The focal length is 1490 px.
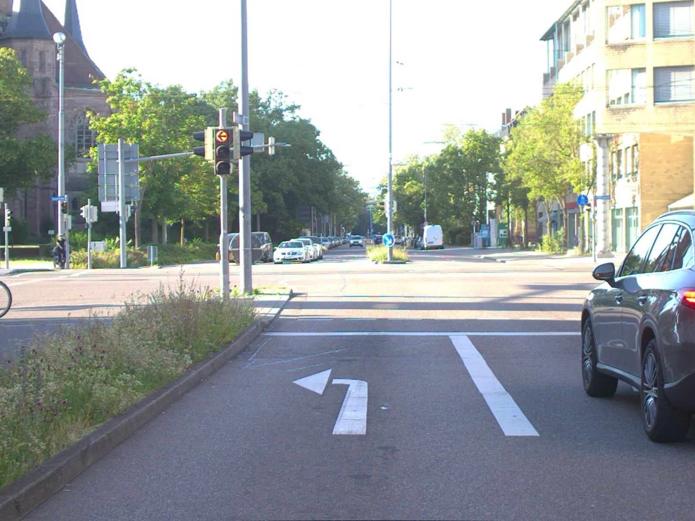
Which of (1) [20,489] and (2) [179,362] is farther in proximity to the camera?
(2) [179,362]

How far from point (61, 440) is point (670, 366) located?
4.15 metres

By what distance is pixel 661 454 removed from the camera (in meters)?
10.1

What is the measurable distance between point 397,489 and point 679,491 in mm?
1675

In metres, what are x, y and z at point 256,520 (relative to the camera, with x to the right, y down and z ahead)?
(-0.47, 1.35, 7.80)

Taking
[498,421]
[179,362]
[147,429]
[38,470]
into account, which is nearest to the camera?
[38,470]

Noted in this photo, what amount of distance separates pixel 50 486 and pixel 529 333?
44.6ft

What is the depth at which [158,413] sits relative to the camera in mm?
11362

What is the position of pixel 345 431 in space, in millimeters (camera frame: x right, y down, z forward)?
(-15, 1258, 11035)

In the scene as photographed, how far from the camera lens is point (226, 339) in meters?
17.3

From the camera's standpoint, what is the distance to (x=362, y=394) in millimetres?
13559

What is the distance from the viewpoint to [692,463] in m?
9.59

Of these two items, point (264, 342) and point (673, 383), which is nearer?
point (673, 383)

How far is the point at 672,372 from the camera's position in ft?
33.2

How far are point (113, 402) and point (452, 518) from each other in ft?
12.7

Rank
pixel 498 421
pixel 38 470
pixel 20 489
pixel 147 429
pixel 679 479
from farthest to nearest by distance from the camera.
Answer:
pixel 498 421
pixel 147 429
pixel 679 479
pixel 38 470
pixel 20 489

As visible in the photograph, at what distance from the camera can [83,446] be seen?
9613 mm

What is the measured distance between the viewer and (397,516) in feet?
25.9

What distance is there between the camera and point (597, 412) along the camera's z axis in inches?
487

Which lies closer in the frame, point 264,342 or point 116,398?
point 116,398

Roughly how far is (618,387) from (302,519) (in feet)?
19.0

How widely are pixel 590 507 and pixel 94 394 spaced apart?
163 inches

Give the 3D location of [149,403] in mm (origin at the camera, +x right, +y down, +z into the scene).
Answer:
(-1541, 1100, 11591)
